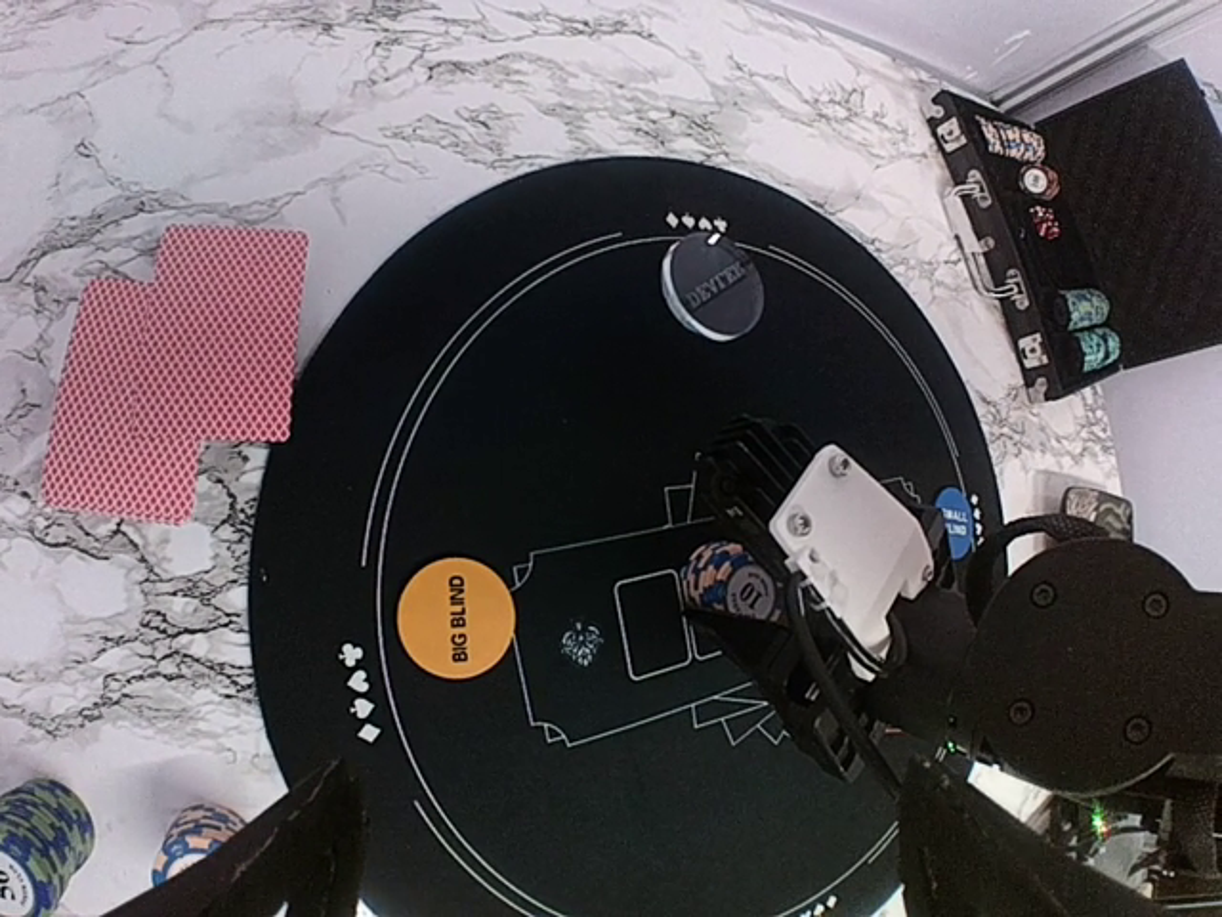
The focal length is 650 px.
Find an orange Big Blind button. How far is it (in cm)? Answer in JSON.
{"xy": [455, 606], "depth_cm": 24.9}
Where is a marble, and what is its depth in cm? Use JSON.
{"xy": [340, 123], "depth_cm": 25.7}
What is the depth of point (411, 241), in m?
0.265
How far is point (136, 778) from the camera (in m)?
0.183
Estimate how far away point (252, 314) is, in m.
0.216
